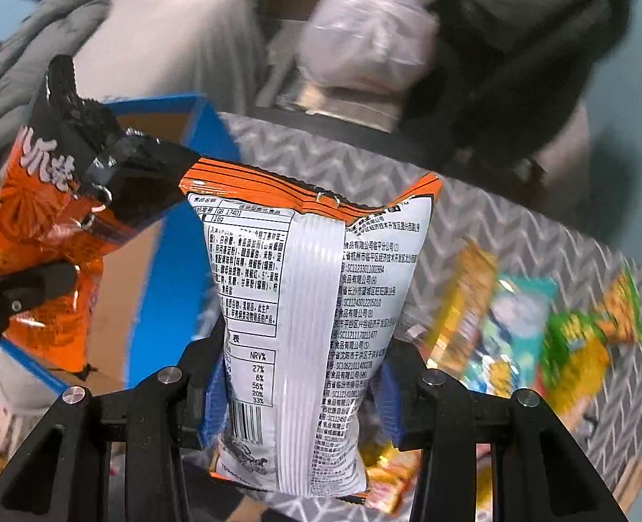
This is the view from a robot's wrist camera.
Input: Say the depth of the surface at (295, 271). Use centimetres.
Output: Roughly 7.8 centimetres from the viewpoint.
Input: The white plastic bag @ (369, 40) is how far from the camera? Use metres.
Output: Depth: 0.480 metres.
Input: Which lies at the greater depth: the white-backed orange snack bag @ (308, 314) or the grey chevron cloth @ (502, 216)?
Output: the grey chevron cloth
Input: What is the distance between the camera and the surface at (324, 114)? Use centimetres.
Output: Depth: 56.0 centimetres.
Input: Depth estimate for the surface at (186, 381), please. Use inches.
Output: Roughly 3.0 inches.
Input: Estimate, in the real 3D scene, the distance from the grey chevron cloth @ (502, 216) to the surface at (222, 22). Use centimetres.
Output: approx 106.8 centimetres
